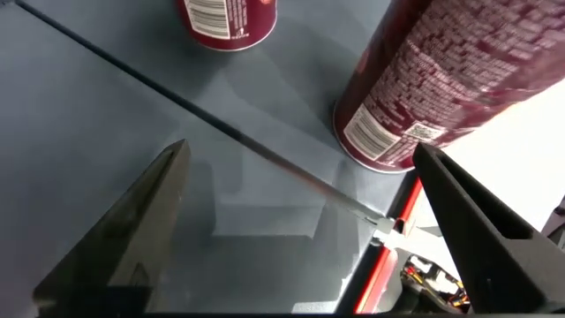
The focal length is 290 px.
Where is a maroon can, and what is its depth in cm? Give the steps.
Pixel: (230, 25)
Opposite edges: (186, 25), (274, 25)
Size in the image = 274 − 186 = 88 px
Physical size ≈ 5.7 cm
Depth = focal length × physical size / size in the image = 290 × 5.7 / 88 = 18.8 cm
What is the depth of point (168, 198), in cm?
10.3
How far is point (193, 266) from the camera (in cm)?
15.5
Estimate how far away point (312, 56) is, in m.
0.201
